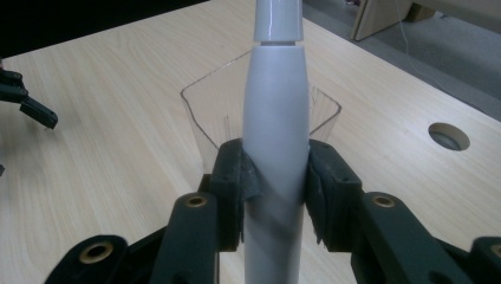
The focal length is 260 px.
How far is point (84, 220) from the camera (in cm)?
26.0
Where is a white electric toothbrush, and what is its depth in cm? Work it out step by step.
Position in the image: (277, 99)
Opposite edges: (243, 141), (307, 142)
Apparent span = √((307 − 243)² + (142 − 141)²) = 64 px
Actual span ≈ 2.2 cm
Distance from the camera = focal length × actual span / apparent span = 260 × 2.2 / 64 = 8.9 cm
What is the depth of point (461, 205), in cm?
27.4
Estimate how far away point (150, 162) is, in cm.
30.5
